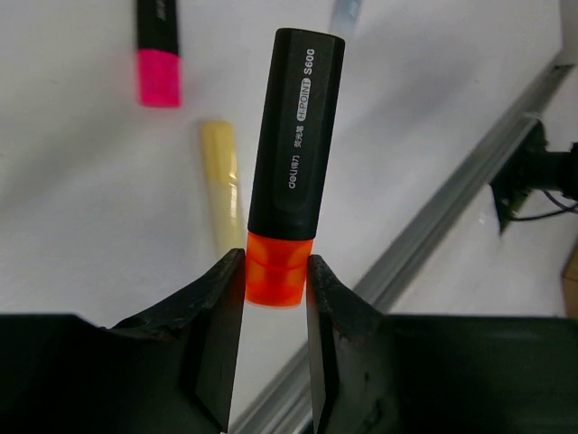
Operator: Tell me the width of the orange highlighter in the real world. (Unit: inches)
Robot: Around 1.0 in across.
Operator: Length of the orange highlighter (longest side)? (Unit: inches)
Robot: About 4.1 in, I think.
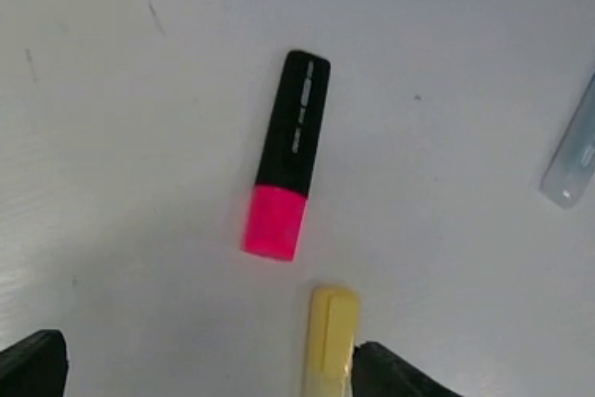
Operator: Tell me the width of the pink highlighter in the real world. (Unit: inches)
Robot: Around 1.0 in across.
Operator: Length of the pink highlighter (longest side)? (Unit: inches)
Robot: About 4.1 in, I think.
